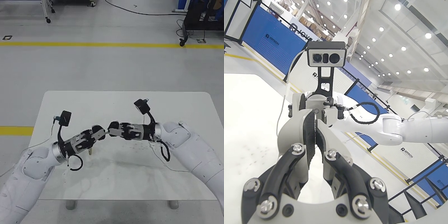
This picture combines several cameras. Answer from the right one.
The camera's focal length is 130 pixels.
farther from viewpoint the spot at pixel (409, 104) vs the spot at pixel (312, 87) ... spot at pixel (409, 104)
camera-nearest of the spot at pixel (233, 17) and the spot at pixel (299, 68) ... spot at pixel (233, 17)
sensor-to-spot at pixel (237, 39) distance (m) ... 2.86
